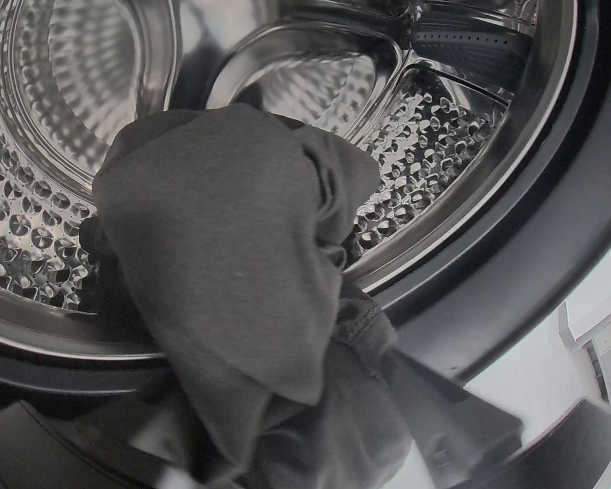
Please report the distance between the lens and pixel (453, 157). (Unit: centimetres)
19.6

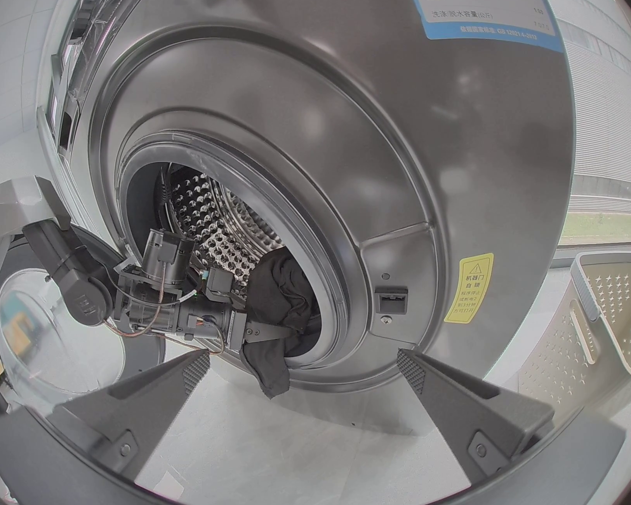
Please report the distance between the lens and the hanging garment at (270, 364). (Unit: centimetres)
25.1

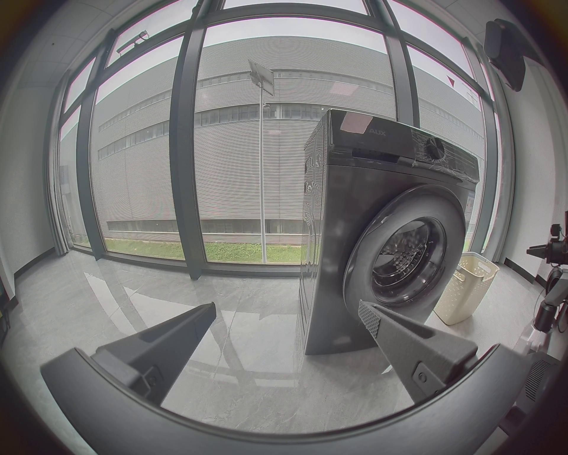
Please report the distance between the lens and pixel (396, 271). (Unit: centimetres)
48.8

